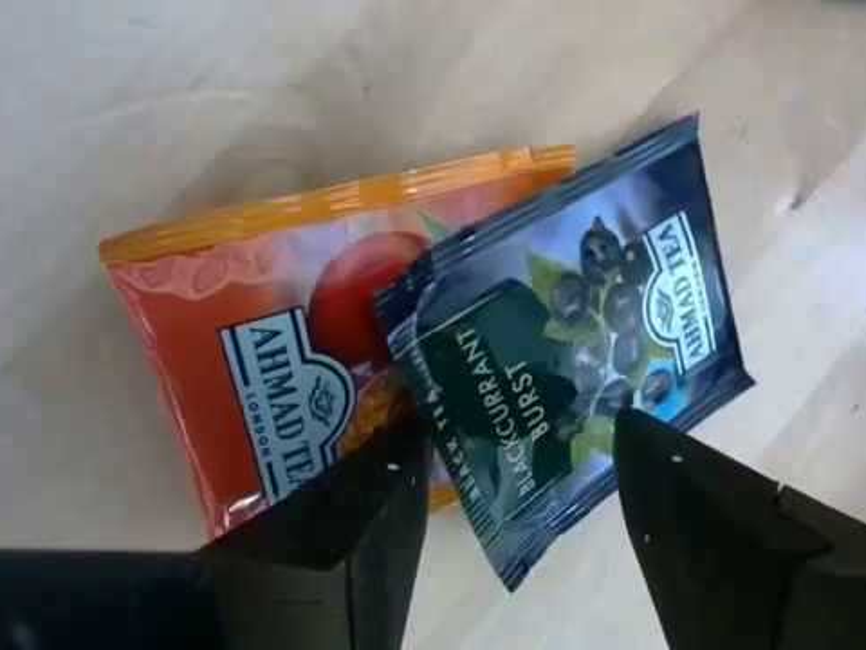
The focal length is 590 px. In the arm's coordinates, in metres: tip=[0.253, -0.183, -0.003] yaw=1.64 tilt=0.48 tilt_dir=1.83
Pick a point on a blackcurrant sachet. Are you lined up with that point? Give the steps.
Blackcurrant sachet: at (563, 352)
Where the gripper would land: (504, 432)
Error right in the picture ≈ 0.008 m
Error up in the picture ≈ 0.016 m
Picture right, in the arm's axes = (cos(yaw), sin(yaw)) = (cos(1.64), sin(1.64)) = (-0.069, 0.998)
Picture up, in the arm's axes = (-sin(yaw), cos(yaw)) = (-0.998, -0.069)
Move = error right * picture right + error up * picture up = 0.008 * (-0.069, 0.998) + 0.016 * (-0.998, -0.069) = (-0.017, 0.007) m
Goal = tip + move = (0.253, -0.183) + (-0.017, 0.007) = (0.236, -0.176) m
Distance to move = sqrt((-0.017)^2 + 0.007^2) = 0.018 m
Lined up (within 0.02 m)? 0.018 < 0.02, so yes
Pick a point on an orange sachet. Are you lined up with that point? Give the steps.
Orange sachet: at (258, 343)
Where the gripper would land: (504, 432)
Error right in the picture ≈ -0.042 m
Error up in the picture ≈ 0.024 m
Picture right, in the arm's axes = (cos(yaw), sin(yaw)) = (cos(1.64), sin(1.64)) = (-0.069, 0.998)
Picture up, in the arm's axes = (-sin(yaw), cos(yaw)) = (-0.998, -0.069)
Move = error right * picture right + error up * picture up = -0.042 * (-0.069, 0.998) + 0.024 * (-0.998, -0.069) = (-0.021, -0.044) m
Goal = tip + move = (0.253, -0.183) + (-0.021, -0.044) = (0.232, -0.227) m
Distance to move = sqrt((-0.021)^2 + (-0.044)^2) = 0.049 m
Lined up (within 0.02 m)? 0.049 >= 0.02, so no
